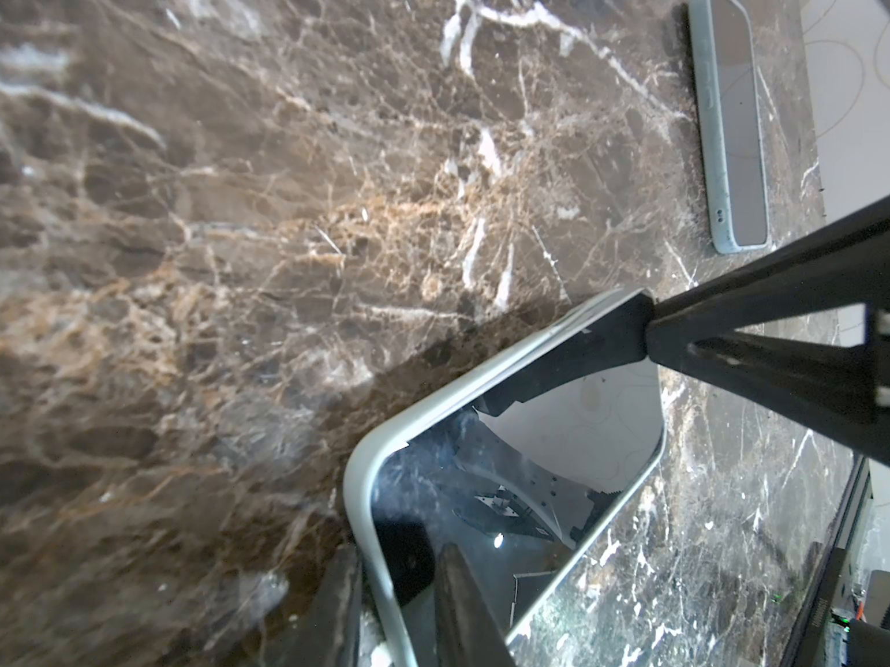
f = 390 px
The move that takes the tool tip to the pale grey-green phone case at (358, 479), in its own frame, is 0.01 metres left, 0.02 metres up and 0.01 metres forward.
